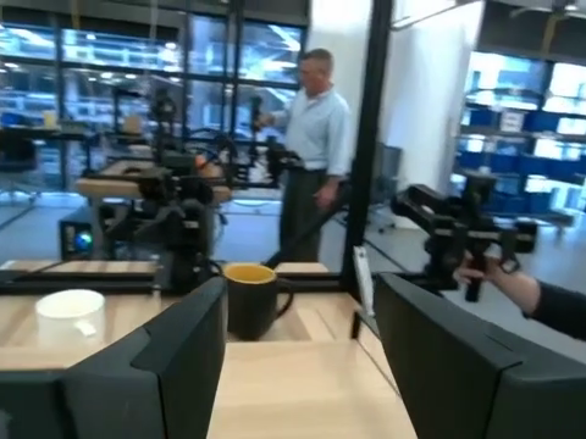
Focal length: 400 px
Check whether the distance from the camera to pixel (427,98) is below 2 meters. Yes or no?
No.

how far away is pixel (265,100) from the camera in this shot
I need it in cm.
Approx. 397.6 centimeters.

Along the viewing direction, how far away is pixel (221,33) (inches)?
Approx. 149.3 inches.

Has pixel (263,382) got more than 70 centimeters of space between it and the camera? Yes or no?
No.

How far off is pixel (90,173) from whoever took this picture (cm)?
Approx. 200.0 centimeters.

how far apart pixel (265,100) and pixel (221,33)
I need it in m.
Approx. 0.757 meters.

